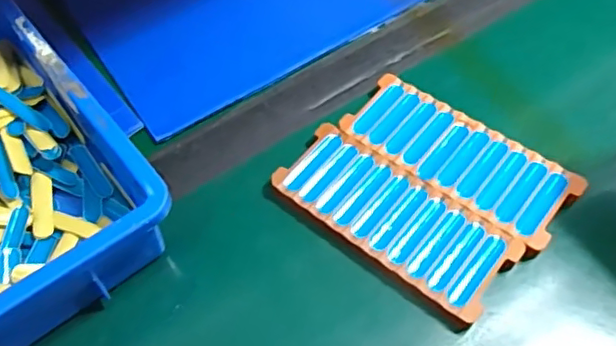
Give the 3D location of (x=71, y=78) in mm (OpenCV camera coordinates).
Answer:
(-182, -73, 429)

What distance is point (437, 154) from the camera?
1.524 ft

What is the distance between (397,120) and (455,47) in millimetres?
110

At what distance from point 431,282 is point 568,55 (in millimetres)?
253

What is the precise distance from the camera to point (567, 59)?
52.5cm

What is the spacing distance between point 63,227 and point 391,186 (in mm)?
254

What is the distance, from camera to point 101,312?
1.351 ft

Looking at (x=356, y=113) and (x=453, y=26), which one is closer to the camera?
(x=356, y=113)

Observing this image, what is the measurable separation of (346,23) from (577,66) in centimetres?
22.4

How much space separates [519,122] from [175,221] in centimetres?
29.1

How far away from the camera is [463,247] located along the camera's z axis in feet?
1.384

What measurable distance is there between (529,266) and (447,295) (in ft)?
0.235

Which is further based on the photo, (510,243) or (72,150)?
(72,150)

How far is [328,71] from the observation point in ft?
1.744

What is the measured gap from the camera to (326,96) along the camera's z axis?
1.694 ft

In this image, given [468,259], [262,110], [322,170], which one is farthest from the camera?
[262,110]

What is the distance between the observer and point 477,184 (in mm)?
449

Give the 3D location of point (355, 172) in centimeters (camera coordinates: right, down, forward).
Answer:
(3.6, -0.1, 45.9)

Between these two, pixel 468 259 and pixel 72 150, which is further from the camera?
pixel 72 150

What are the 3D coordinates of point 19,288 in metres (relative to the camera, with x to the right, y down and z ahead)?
(-0.174, 0.070, 0.336)

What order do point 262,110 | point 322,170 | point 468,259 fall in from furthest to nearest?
point 262,110
point 322,170
point 468,259

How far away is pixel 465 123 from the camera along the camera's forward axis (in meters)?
0.480

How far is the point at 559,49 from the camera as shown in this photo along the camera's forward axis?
0.531 m
